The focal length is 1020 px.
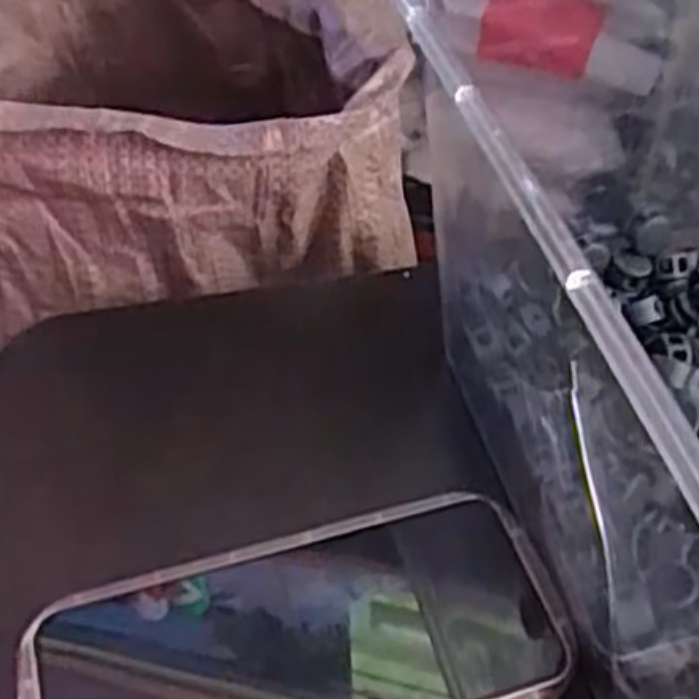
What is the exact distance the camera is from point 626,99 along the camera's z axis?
30.97 inches

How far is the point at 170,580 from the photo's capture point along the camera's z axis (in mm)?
322

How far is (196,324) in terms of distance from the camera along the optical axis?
0.43 meters

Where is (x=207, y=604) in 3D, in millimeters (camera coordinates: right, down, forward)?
(-45, 81, 324)

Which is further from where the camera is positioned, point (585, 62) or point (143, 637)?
point (585, 62)

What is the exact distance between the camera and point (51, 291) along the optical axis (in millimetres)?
513

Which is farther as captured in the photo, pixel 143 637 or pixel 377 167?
pixel 377 167

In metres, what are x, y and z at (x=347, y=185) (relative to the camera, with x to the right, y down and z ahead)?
(-0.001, -0.074, 0.463)

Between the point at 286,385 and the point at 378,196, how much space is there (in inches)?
4.82

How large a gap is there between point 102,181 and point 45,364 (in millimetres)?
94

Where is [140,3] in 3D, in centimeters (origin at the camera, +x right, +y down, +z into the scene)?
(-14.5, -24.1, 73.0)

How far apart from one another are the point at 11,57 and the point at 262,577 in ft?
1.83

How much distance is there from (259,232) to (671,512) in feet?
0.78

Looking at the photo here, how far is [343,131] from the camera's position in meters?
0.44

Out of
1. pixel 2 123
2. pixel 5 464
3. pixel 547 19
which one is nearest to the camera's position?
pixel 5 464

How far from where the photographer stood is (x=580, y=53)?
79.0cm

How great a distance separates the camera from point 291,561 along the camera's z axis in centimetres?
32.9

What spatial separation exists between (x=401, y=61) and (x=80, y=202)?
158 millimetres

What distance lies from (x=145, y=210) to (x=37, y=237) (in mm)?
60

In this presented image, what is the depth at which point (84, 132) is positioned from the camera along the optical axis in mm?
447

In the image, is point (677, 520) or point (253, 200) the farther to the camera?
point (253, 200)

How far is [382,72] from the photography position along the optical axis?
0.44m

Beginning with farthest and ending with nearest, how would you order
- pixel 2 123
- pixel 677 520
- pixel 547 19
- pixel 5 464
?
pixel 547 19, pixel 2 123, pixel 5 464, pixel 677 520
